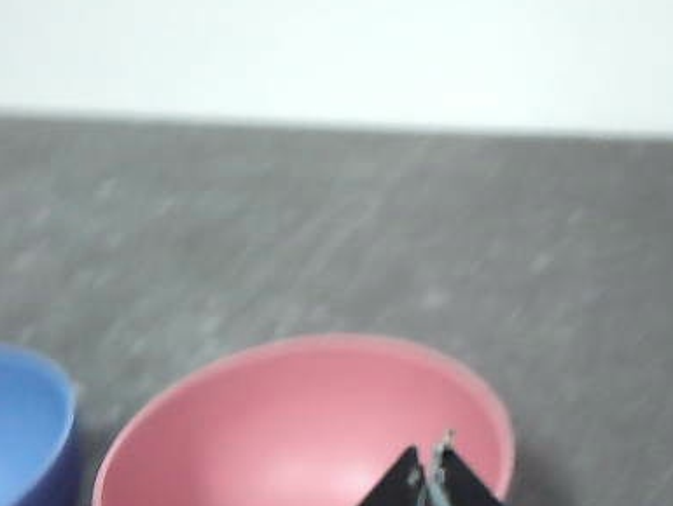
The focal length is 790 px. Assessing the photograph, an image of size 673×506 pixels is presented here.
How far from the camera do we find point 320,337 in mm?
492

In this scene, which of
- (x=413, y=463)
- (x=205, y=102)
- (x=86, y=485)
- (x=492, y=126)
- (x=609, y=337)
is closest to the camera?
(x=413, y=463)

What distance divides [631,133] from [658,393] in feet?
1.410

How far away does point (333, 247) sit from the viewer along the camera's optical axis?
60.3 centimetres

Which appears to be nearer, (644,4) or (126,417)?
(126,417)

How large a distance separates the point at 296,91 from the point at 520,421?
0.559 m

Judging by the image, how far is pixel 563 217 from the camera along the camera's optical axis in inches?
24.11

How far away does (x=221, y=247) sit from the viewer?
2.033 feet

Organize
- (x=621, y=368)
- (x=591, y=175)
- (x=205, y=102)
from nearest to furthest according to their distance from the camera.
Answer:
(x=621, y=368) → (x=591, y=175) → (x=205, y=102)

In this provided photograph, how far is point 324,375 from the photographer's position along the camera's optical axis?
359mm

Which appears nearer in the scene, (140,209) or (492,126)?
(140,209)

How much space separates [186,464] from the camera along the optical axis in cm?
33.4

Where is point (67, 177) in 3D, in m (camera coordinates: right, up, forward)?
(-0.250, 0.069, 0.784)

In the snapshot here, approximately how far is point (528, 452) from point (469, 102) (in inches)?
20.00

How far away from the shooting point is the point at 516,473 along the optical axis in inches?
14.44

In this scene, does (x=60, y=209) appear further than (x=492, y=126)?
No

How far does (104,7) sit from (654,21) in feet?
1.874

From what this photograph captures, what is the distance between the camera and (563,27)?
75.0 centimetres

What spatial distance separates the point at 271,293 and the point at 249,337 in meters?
0.056

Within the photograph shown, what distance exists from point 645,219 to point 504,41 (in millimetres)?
266

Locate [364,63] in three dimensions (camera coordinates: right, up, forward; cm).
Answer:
(3.0, 19.5, 83.6)

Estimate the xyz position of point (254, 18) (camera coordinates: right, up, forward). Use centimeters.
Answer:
(-8.2, 24.1, 85.4)

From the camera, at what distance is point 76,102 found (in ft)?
3.202
